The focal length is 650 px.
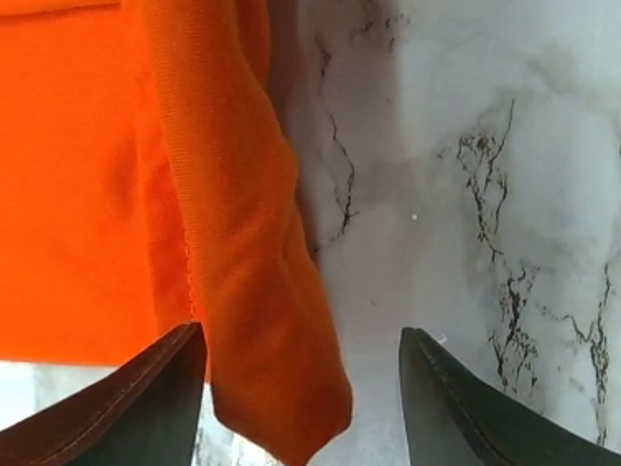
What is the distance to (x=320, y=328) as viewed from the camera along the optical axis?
5.60 inches

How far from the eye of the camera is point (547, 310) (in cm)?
15.9

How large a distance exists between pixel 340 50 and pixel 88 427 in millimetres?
124

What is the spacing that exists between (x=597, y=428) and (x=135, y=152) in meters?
0.149

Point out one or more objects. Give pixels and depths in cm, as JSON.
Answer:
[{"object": "shirt", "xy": [238, 270], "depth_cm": 13.0}]

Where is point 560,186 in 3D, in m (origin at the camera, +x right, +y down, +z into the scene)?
(0.061, -0.011, 0.156)

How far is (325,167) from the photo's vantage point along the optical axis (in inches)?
7.10

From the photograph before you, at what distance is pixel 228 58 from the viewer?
125 millimetres

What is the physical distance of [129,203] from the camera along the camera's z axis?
20.0 cm

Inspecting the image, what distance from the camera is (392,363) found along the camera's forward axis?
17.5 centimetres

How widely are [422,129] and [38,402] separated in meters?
0.164

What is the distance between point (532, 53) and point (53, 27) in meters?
0.145

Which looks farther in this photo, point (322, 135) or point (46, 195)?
point (46, 195)

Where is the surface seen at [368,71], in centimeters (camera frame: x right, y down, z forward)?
(1.5, -4.3, 17.4)

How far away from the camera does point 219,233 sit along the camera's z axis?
128 millimetres

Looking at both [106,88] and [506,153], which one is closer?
[506,153]

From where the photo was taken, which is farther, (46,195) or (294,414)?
(46,195)

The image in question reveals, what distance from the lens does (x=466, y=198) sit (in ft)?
0.542
